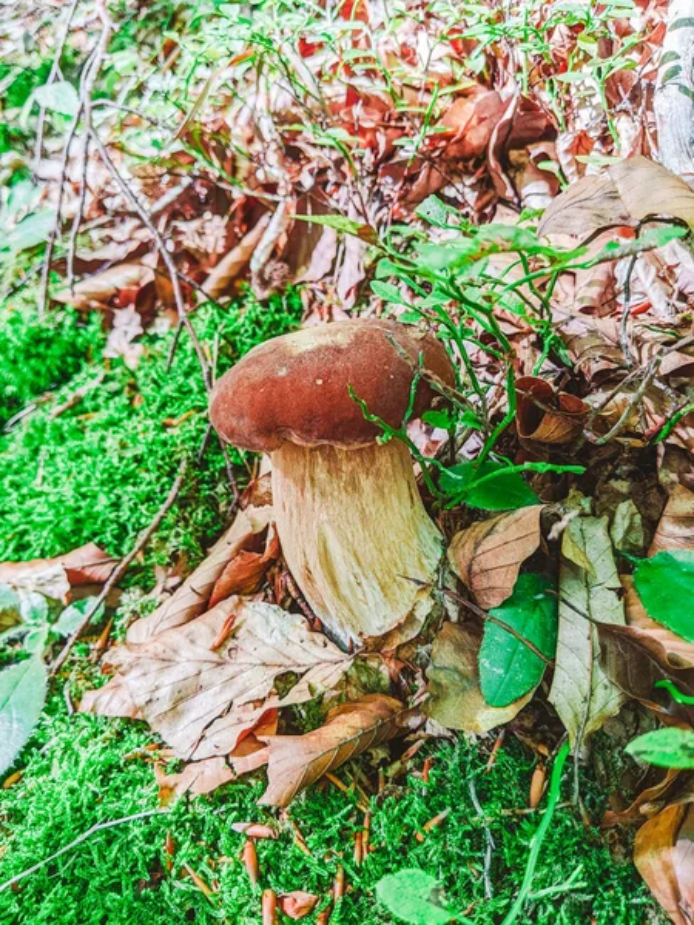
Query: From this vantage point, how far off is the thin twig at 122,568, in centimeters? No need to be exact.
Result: about 32 centimeters
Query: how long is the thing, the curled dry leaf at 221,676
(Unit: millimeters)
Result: about 89 millimeters
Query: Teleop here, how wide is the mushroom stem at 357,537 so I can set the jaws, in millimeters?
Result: about 48 millimeters
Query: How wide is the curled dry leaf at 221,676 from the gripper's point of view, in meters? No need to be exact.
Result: about 0.05 meters
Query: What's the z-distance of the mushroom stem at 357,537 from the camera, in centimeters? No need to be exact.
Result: about 26 centimeters
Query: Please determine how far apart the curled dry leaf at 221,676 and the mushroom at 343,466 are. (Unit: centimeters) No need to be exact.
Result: about 9 centimeters
